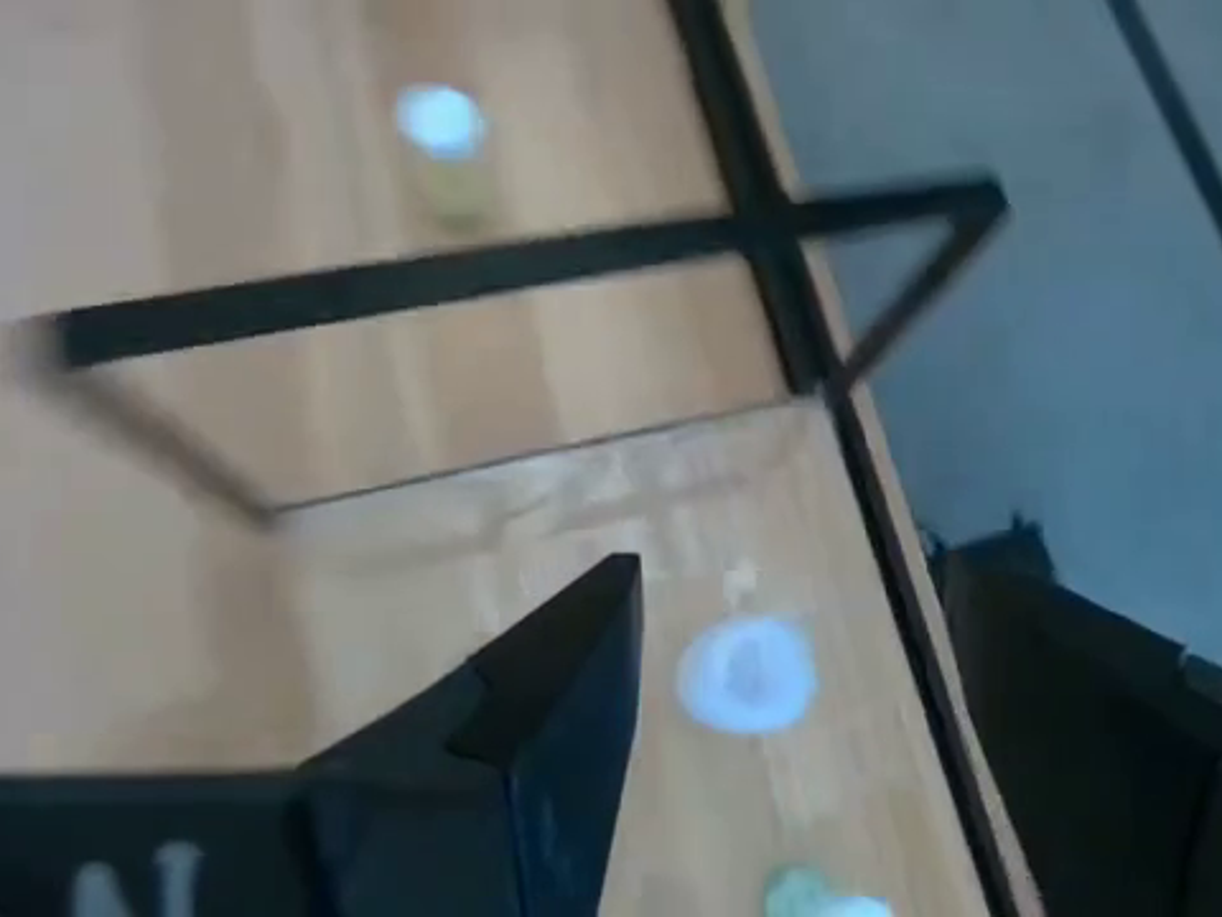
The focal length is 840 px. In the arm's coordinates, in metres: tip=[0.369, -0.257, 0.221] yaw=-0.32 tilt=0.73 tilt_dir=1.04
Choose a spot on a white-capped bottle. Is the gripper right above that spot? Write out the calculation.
White-capped bottle: at (444, 128)
Going straight down, the gripper lands at: (636, 704)
Offset right in the picture ≈ -0.084 m
Offset up in the picture ≈ 0.194 m
Picture right, in the arm's axes = (cos(yaw), sin(yaw)) = (cos(-0.32), sin(-0.32)) = (0.949, -0.315)
Picture up, in the arm's axes = (-sin(yaw), cos(yaw)) = (0.315, 0.949)
Move = offset right × picture right + offset up × picture up = -0.084 × (0.949, -0.315) + 0.194 × (0.315, 0.949) = (-0.019, 0.211) m
Goal = tip + move = (0.369, -0.257) + (-0.019, 0.211) = (0.350, -0.046) m
Length of the move = √((-0.019)² + 0.211²) = 0.212 m
Lined up (within 0.02 m)? 0.212 ≥ 0.02, so no
